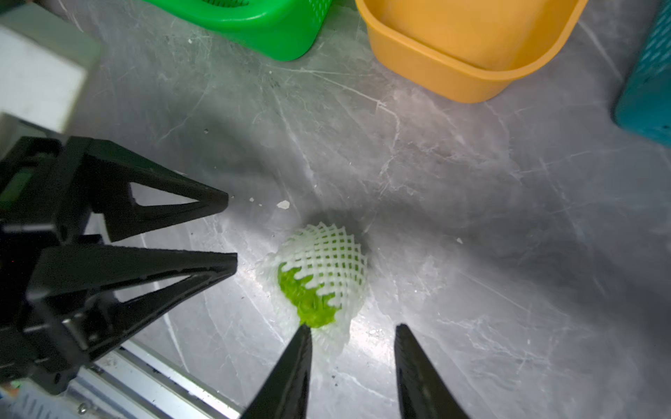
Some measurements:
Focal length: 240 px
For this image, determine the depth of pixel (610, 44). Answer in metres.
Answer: About 0.217 m.
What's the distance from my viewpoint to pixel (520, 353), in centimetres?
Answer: About 21.0 cm.
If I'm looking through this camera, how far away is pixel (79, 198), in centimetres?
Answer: About 13.2 cm.
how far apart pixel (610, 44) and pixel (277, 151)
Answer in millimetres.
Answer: About 331 mm.
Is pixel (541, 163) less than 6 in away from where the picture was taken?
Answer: No.
